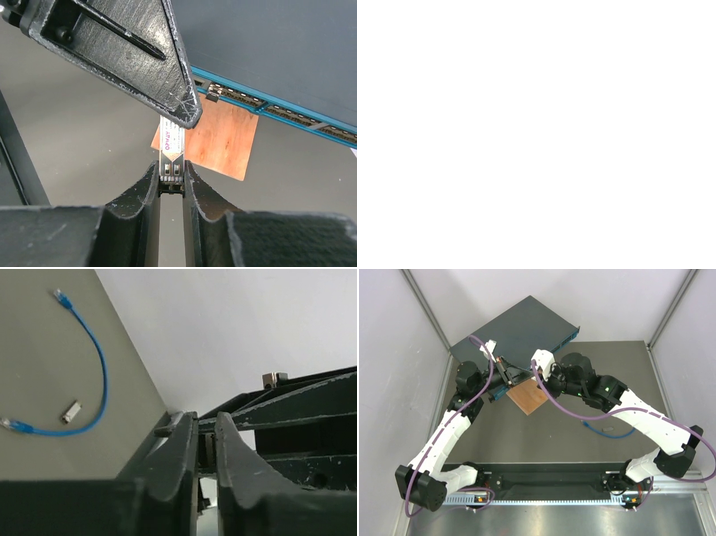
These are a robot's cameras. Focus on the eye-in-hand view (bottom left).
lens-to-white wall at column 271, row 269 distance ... 0.71 meters
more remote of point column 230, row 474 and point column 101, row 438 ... Point column 101, row 438
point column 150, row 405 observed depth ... 0.83 meters
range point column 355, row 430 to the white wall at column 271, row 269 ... 0.63 meters
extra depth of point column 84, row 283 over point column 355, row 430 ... 0.56 meters
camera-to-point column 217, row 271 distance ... 0.75 meters
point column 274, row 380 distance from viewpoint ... 0.23 meters
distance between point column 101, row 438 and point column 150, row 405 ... 0.20 meters
